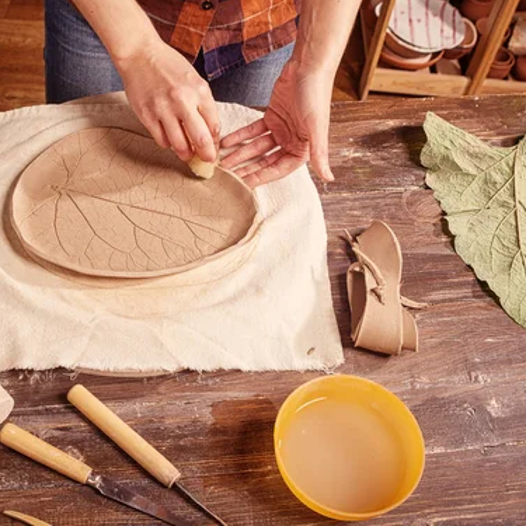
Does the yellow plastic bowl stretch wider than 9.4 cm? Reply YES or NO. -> YES
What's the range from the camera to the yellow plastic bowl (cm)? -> 104.0
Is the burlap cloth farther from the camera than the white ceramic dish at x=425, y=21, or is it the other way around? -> white ceramic dish
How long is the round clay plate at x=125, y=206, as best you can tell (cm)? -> 27.4
